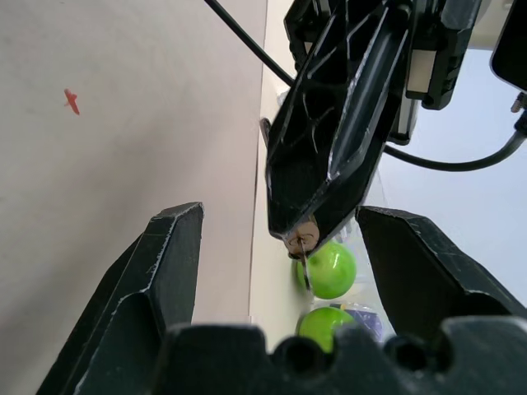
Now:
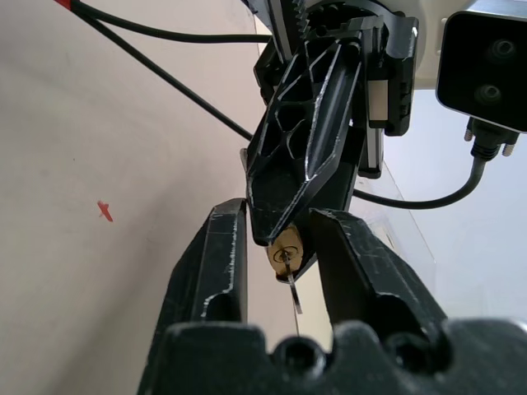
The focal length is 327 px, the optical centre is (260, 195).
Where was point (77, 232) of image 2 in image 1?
[37, 115]
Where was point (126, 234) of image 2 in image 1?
[92, 133]
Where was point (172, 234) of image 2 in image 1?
[142, 147]
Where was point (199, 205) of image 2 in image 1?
[176, 125]
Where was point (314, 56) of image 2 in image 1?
moved
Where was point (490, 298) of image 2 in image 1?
hidden
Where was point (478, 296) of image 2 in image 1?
hidden
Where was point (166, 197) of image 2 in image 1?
[143, 107]
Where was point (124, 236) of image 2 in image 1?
[90, 134]
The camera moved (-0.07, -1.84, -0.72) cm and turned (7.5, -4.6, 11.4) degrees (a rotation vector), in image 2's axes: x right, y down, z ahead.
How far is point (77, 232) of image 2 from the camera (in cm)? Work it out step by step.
Match in image 1: (37, 115)
Lens distortion: small
Without the rotation = (37, 115) rotated by (-7.5, 4.6, -11.4) degrees = (70, 202)
Parallax in y = 202 - 232 = -30 px
Pixels from centre = 202 - 195 = 7 px
Depth = (focal length * move down - pixels from centre * move ahead) / parallax = (327 * (-1.84) - 7 * (-0.72)) / (-30) = (-601.68 - (-5.04)) / (-30) = -596.64 / (-30) = 19.9 cm
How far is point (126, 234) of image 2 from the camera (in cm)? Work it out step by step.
Match in image 1: (92, 133)
Lens distortion: small
Without the rotation = (92, 133) rotated by (-7.5, 4.6, -11.4) degrees = (121, 208)
Parallax in y = 208 - 234 = -26 px
Pixels from centre = 208 - 195 = 13 px
Depth = (focal length * move down - pixels from centre * move ahead) / parallax = (327 * (-1.84) - 13 * (-0.72)) / (-26) = (-601.68 - (-9.36)) / (-26) = -592.32 / (-26) = 22.8 cm
